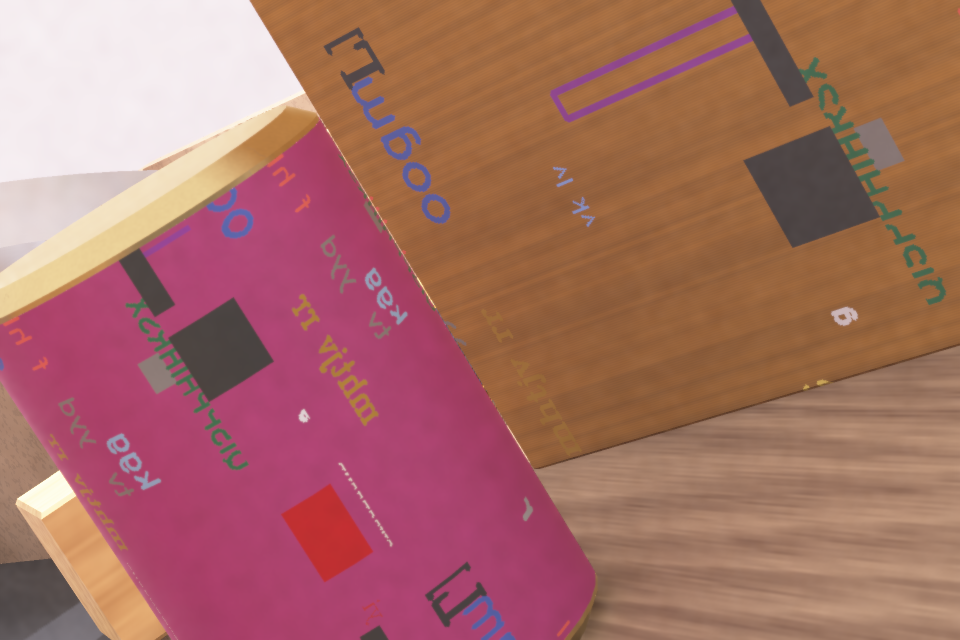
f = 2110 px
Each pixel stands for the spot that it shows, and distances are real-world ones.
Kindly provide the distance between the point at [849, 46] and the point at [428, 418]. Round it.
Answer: 11 cm
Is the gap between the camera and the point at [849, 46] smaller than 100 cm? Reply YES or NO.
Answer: YES
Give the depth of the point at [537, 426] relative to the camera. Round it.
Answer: 49 cm
